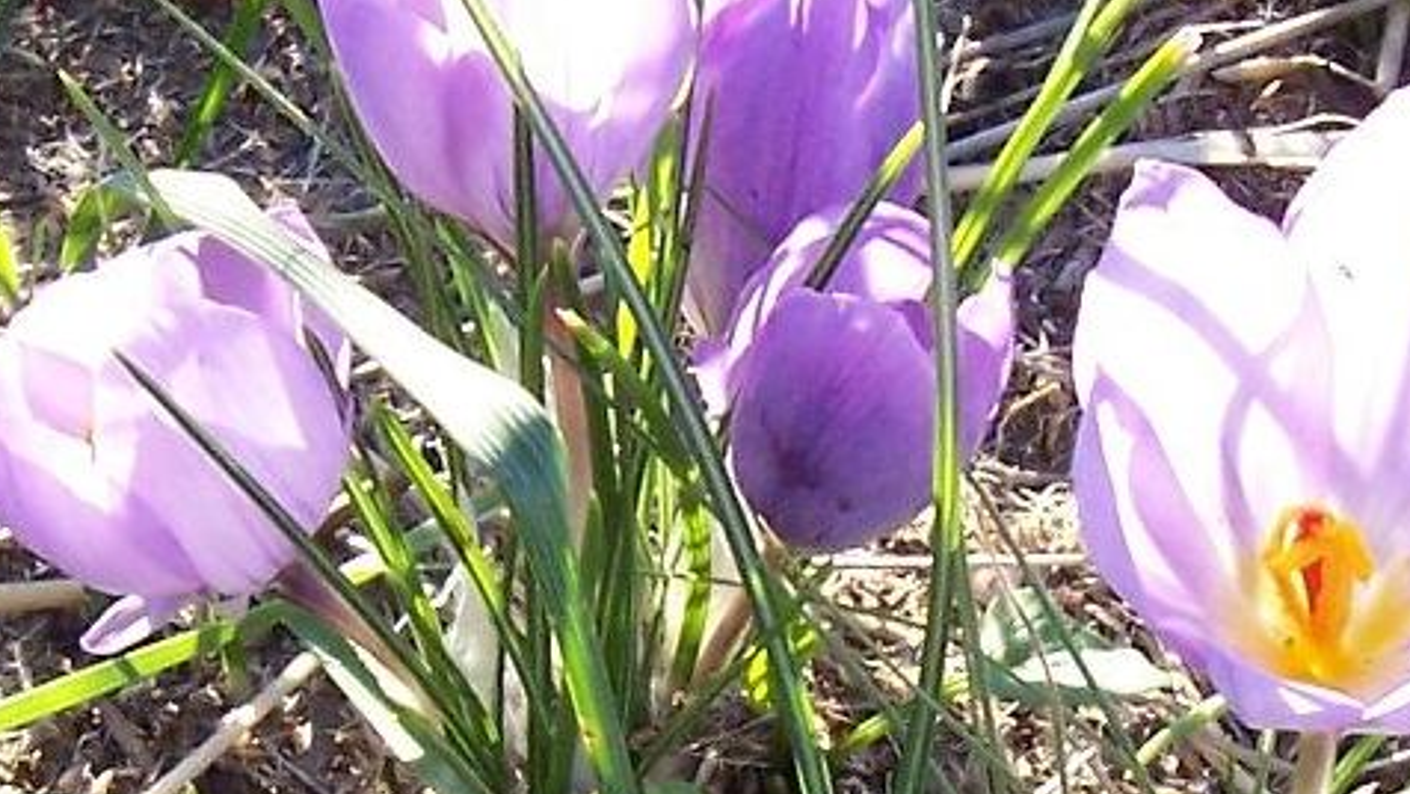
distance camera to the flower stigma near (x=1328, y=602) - 27.3 centimetres
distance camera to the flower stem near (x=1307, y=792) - 27.2 centimetres
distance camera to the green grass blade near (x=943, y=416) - 25.6 centimetres
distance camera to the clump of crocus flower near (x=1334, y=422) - 27.5 centimetres
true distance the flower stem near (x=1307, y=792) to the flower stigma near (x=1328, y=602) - 1.4 centimetres
